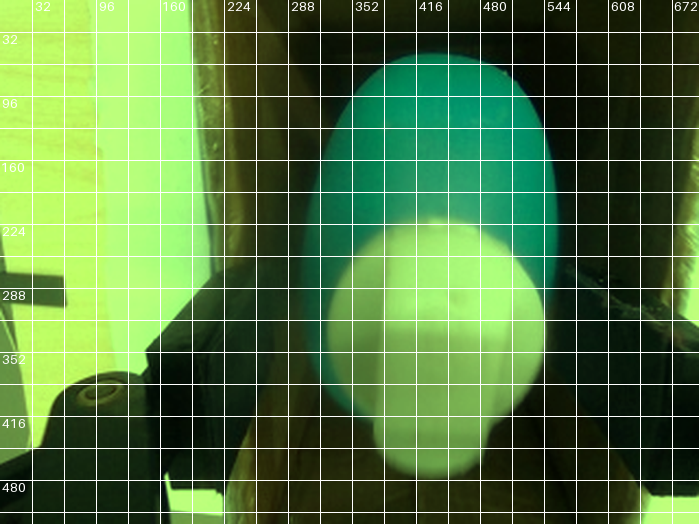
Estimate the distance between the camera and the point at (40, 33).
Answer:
About 27.6 cm
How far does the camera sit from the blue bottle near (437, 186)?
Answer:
About 7.2 cm
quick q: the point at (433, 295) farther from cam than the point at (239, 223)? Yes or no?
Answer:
No
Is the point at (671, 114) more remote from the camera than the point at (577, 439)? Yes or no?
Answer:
No
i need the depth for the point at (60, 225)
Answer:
About 30.5 cm
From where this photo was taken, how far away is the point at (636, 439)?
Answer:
About 7.2 cm
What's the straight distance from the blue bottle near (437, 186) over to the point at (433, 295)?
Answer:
About 2.4 cm
